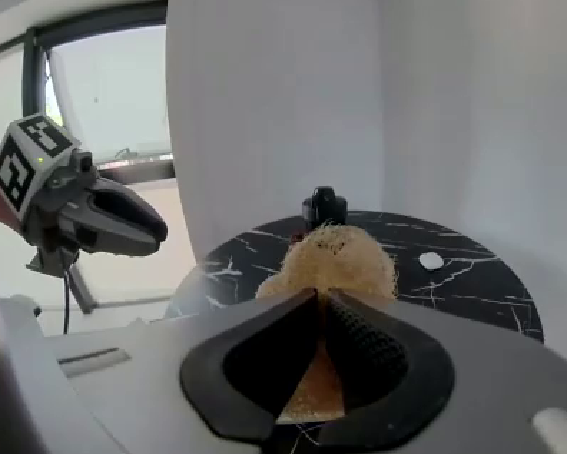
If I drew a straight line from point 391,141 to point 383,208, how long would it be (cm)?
Approximately 40.3cm.
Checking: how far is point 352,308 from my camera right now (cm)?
About 9.3cm from the camera.
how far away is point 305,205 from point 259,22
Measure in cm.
The distance is about 85.4cm.
